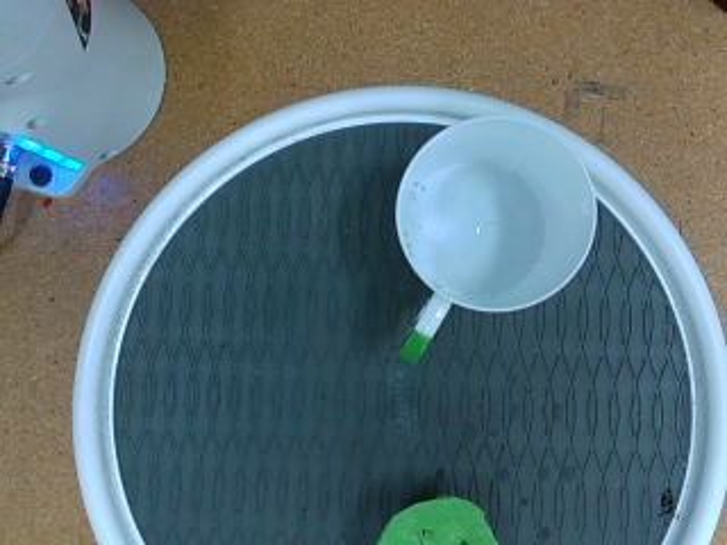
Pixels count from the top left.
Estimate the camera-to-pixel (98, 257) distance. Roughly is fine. About 51cm
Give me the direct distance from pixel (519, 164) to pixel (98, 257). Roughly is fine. About 34cm
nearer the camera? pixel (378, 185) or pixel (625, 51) Pixel (378, 185)
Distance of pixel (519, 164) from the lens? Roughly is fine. About 30cm
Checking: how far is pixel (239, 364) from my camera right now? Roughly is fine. About 33cm
